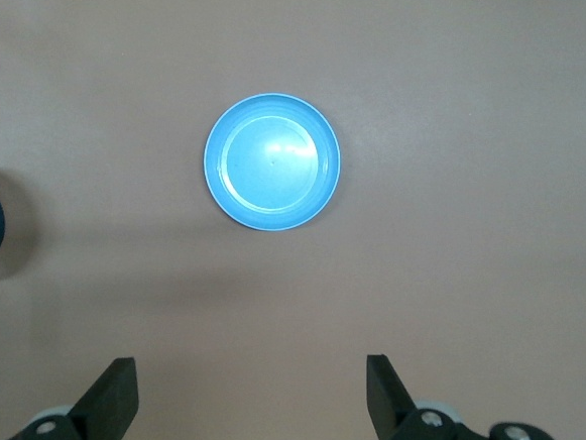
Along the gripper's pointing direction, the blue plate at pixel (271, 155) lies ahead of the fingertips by 42.9 cm.
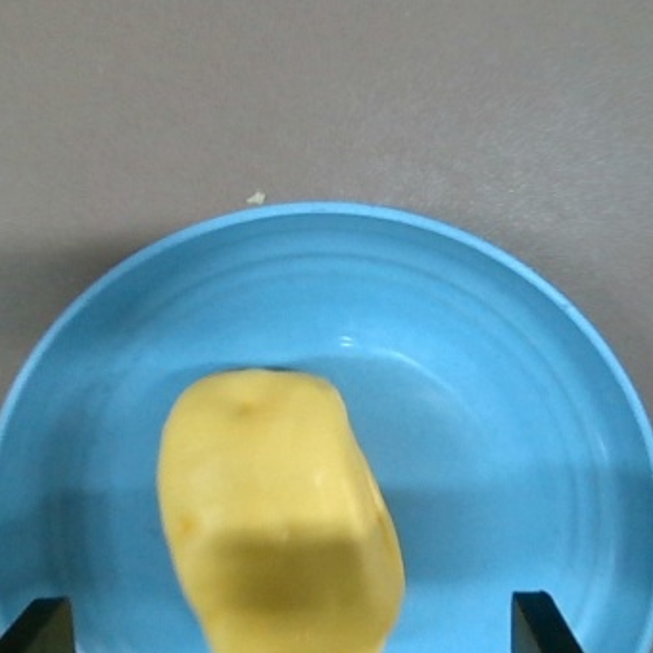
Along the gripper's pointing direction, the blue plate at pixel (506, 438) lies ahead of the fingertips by 6.1 cm.
